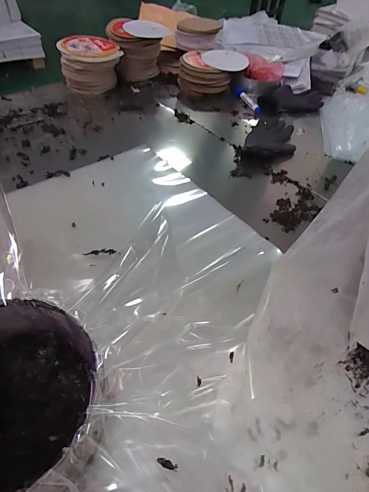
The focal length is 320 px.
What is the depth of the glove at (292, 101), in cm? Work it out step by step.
Edge pixels: (256, 101), (322, 98)
Real span ≈ 19.2 cm
Span in pixels = √((322 - 256)² + (101 - 98)²) = 66 px
Depth = focal length · real span / span in pixels = 320 · 19.2 / 66 = 93.1 cm
